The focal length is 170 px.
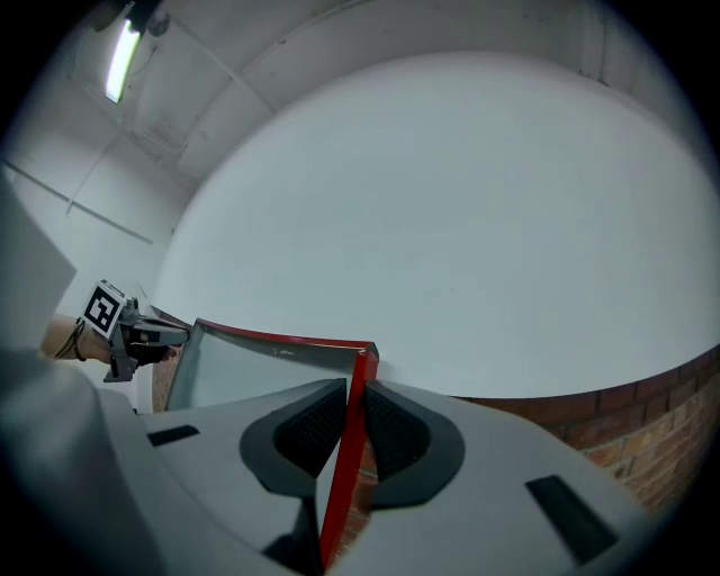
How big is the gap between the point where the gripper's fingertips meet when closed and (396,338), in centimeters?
4.9

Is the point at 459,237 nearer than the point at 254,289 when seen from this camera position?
Yes

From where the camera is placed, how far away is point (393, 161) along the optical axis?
0.20 meters

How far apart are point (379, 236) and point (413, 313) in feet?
0.28

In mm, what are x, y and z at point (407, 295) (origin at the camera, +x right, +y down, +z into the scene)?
(41, 5, 144)

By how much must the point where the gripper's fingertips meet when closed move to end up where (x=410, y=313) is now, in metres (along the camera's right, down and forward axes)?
(0.049, -0.033, 0.032)

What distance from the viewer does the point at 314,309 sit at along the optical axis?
0.18m

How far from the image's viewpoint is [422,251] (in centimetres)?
15.0

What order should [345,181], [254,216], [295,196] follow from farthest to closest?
1. [254,216]
2. [295,196]
3. [345,181]

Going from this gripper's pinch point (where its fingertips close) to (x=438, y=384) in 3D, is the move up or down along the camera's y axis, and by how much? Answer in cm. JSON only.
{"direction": "down", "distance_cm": 1.9}

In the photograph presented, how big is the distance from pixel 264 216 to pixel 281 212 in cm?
5.3

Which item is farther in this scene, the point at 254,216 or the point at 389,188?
the point at 254,216

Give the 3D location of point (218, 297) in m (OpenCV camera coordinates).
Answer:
(-0.278, 0.017, 0.278)

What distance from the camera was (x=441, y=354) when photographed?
0.12 meters

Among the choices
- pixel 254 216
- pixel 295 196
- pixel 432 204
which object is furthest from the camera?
pixel 254 216

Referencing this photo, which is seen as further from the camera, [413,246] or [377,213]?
[377,213]

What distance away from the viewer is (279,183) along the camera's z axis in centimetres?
31.8

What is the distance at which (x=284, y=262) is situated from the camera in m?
0.22

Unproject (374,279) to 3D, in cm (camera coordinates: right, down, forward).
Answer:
(1.3, -0.9, 16.1)

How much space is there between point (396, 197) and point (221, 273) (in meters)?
0.37

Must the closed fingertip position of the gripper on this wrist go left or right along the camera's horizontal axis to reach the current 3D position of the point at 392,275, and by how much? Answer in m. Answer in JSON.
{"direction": "right", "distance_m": 0.036}

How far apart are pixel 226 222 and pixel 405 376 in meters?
0.55

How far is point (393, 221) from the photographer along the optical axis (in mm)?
172

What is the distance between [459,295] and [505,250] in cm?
6.1

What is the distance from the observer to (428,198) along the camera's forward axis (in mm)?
164

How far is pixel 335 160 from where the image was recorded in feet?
0.85

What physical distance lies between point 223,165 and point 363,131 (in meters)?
1.27
